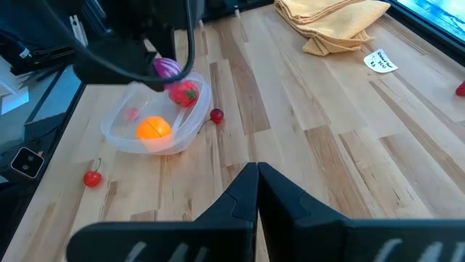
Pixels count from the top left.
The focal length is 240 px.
Prompt: Sweeping the red toy at [92, 177] farther from the white tag at [376, 61]: fingers go on which side of the red toy at [92, 177], right or left, in the camera view?
Response: right

Prompt: If a pointer landed on the red fruit at [183, 91] when it was meant for the red toy at [92, 177], which direction would correct it, right or left?
Response: left

Prompt: In normalised coordinates running from -1 at the left edge to +1 at the right edge, is the white tag at [376, 61]'s horizontal coordinate negative or positive?
Response: positive

